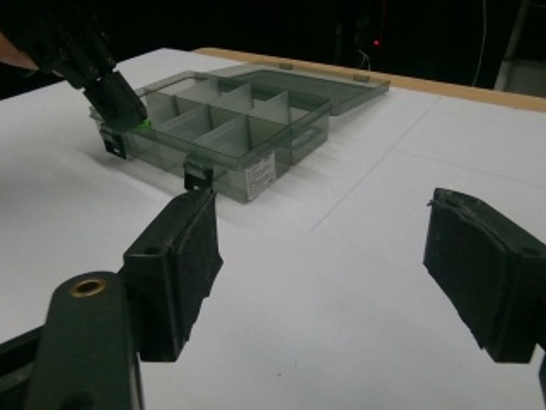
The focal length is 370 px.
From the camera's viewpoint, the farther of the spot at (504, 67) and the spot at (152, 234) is the spot at (504, 67).
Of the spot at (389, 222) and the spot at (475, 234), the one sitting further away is the spot at (389, 222).
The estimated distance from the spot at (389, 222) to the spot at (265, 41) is 141 cm.
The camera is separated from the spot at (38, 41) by 24 cm.
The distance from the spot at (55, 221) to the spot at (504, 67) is 172 cm.
